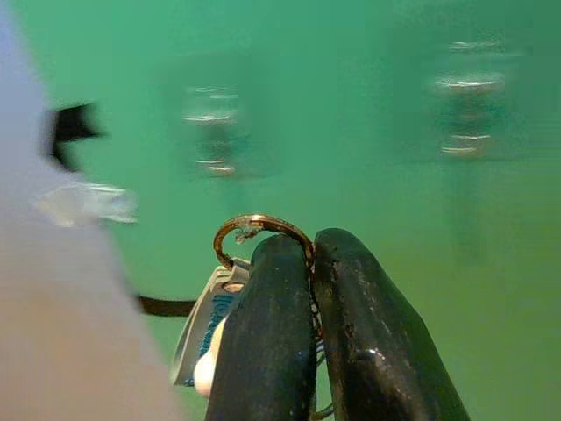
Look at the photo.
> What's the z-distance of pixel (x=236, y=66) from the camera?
14.9 centimetres
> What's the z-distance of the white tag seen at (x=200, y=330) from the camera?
9.9 centimetres
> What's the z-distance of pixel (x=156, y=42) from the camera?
15.2 centimetres
